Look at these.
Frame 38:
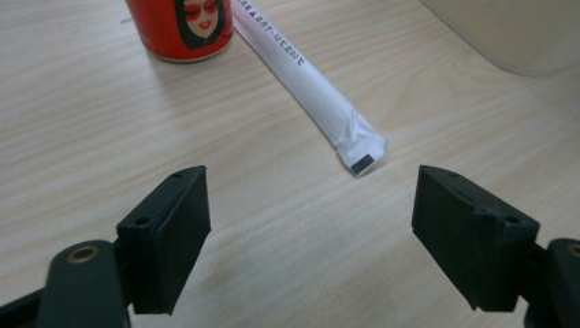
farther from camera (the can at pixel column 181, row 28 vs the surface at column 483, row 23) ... The surface at column 483, row 23.
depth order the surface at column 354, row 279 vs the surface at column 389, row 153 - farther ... The surface at column 389, row 153.
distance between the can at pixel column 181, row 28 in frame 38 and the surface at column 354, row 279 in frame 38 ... 0.15 m.
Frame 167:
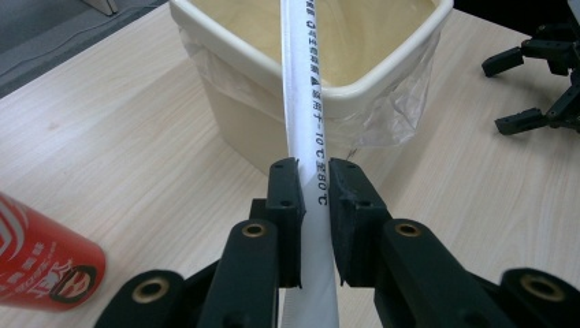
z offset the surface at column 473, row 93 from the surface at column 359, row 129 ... 0.18 m.
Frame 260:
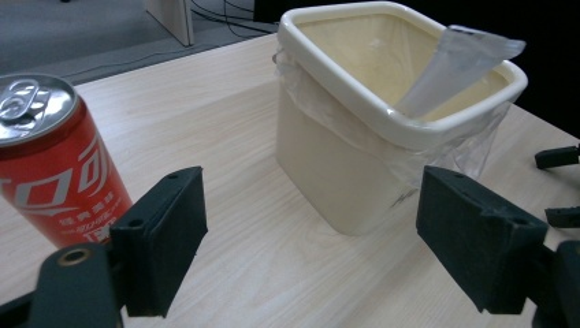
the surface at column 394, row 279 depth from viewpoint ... 0.26 m.
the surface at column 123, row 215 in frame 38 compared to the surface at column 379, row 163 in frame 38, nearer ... The surface at column 123, row 215 in frame 38.
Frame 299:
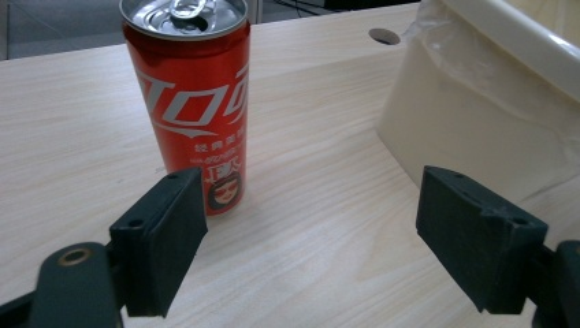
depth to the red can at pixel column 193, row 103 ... 0.14 m.
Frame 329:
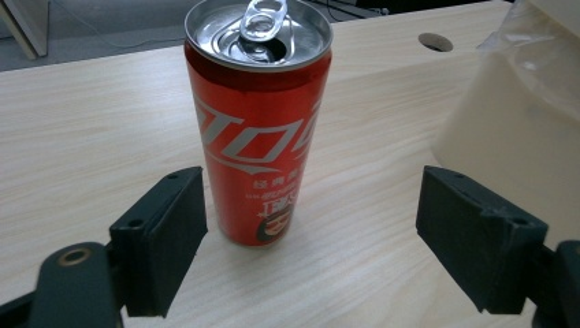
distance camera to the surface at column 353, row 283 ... 0.20 m.
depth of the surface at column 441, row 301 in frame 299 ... 0.21 m.
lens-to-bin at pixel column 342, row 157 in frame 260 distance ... 0.23 m.
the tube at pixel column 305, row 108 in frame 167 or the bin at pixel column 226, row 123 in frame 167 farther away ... The bin.
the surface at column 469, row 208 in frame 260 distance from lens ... 0.07 m.
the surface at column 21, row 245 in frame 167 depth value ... 0.16 m.
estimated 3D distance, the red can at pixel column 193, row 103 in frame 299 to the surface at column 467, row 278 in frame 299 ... 0.13 m.
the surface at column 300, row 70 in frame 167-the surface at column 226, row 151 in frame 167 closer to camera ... The surface at column 300, row 70 in frame 167.
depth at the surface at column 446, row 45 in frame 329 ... 0.42 m.
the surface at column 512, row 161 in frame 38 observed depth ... 0.16 m.
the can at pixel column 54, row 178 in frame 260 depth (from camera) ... 0.15 m.
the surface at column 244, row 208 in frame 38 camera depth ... 0.13 m.
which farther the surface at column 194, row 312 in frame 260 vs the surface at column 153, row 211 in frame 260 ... The surface at column 194, row 312 in frame 260.
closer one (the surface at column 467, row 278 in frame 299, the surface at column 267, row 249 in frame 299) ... The surface at column 467, row 278 in frame 299.
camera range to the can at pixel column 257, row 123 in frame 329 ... 0.11 m.
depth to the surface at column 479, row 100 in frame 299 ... 0.20 m.
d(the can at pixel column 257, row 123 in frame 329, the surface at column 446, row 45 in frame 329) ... 0.42 m.
